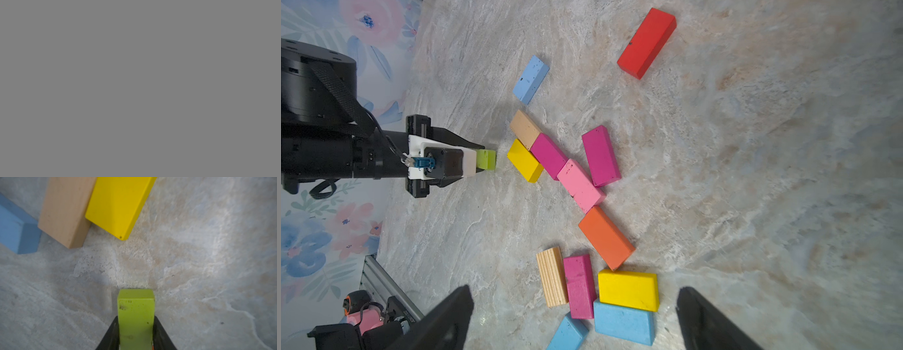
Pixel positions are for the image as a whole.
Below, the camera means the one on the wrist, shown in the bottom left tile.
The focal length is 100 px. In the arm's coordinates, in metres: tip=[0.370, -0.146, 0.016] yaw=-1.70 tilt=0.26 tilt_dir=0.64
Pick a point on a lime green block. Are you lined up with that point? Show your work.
Lime green block: pixel (135, 308)
Where the gripper would land: (136, 319)
Error right in the picture ≈ 0.002 m
Error up in the picture ≈ 0.023 m
Picture right, in the arm's axes = (cos(yaw), sin(yaw)) = (cos(-1.70), sin(-1.70)) = (-0.129, -0.992)
Picture up, in the arm's axes = (-sin(yaw), cos(yaw)) = (0.992, -0.129)
Move = error right · picture right + error up · picture up = 0.002 · (-0.129, -0.992) + 0.023 · (0.992, -0.129) = (0.023, -0.005) m
Target = tip + move = (0.370, -0.146) + (0.023, -0.005) = (0.393, -0.151) m
Length of the move = √(0.023² + (-0.005)²) = 0.024 m
Lined up (within 0.02 m)? 0.024 ≥ 0.02, so no
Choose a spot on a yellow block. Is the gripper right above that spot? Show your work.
Yellow block: pixel (118, 205)
Where the gripper would land: (136, 319)
Error right in the picture ≈ -0.009 m
Error up in the picture ≈ 0.092 m
Picture right, in the arm's axes = (cos(yaw), sin(yaw)) = (cos(-1.70), sin(-1.70)) = (-0.129, -0.992)
Picture up, in the arm's axes = (-sin(yaw), cos(yaw)) = (0.992, -0.129)
Move = error right · picture right + error up · picture up = -0.009 · (-0.129, -0.992) + 0.092 · (0.992, -0.129) = (0.092, -0.003) m
Target = tip + move = (0.370, -0.146) + (0.092, -0.003) = (0.462, -0.149) m
Length of the move = √(0.092² + (-0.003)²) = 0.092 m
Lined up (within 0.02 m)? 0.092 ≥ 0.02, so no
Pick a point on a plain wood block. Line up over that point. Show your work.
Plain wood block: pixel (64, 211)
Where the gripper would land: (136, 319)
Error right in the picture ≈ -0.047 m
Error up in the picture ≈ 0.090 m
Picture right, in the arm's axes = (cos(yaw), sin(yaw)) = (cos(-1.70), sin(-1.70)) = (-0.129, -0.992)
Picture up, in the arm's axes = (-sin(yaw), cos(yaw)) = (0.992, -0.129)
Move = error right · picture right + error up · picture up = -0.047 · (-0.129, -0.992) + 0.090 · (0.992, -0.129) = (0.095, 0.035) m
Target = tip + move = (0.370, -0.146) + (0.095, 0.035) = (0.465, -0.111) m
Length of the move = √(0.095² + 0.035²) = 0.101 m
Lined up before moving (within 0.02 m)? 0.101 ≥ 0.02, so no
